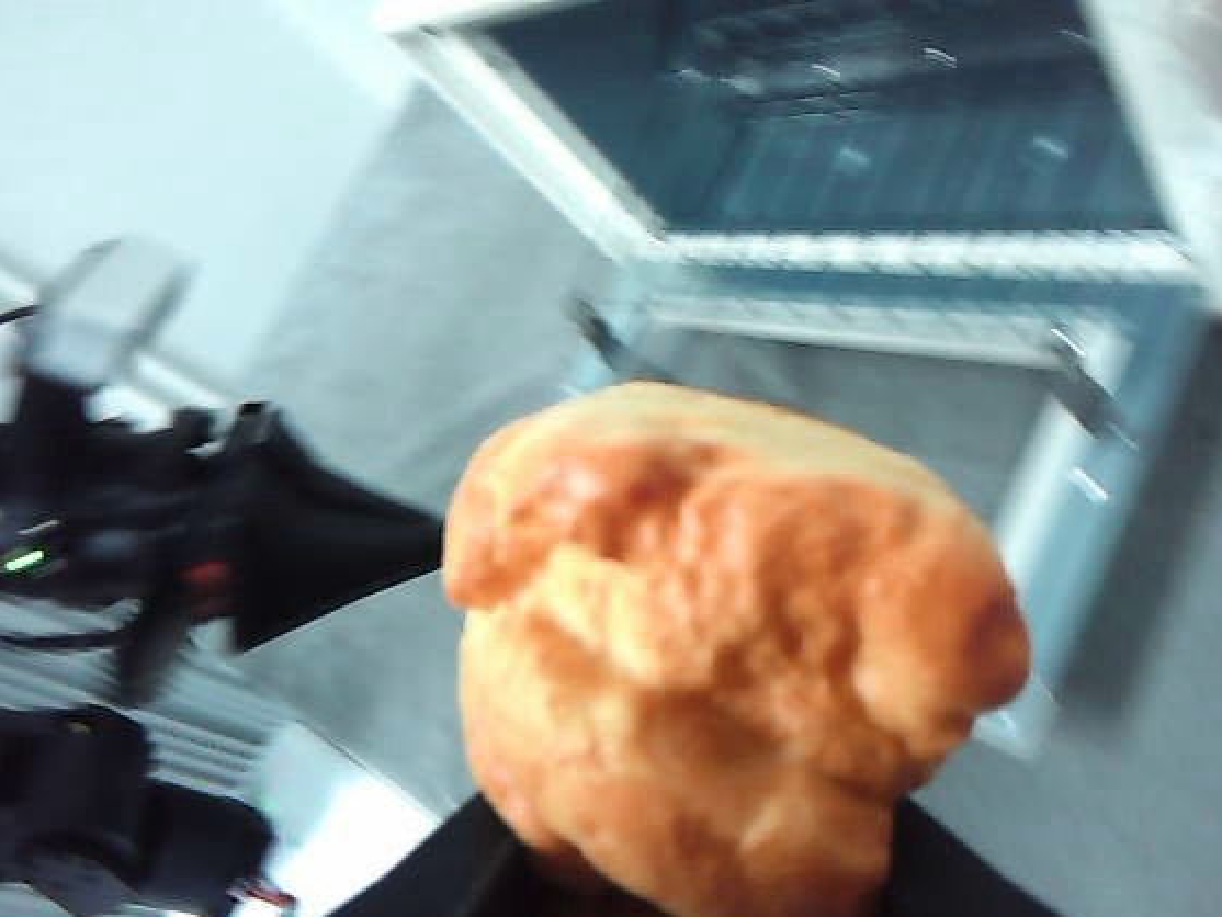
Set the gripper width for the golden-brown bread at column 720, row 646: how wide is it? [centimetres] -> 4.8 centimetres
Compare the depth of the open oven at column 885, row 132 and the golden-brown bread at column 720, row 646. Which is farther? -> The open oven
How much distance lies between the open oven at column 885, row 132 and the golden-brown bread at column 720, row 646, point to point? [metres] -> 0.459 metres
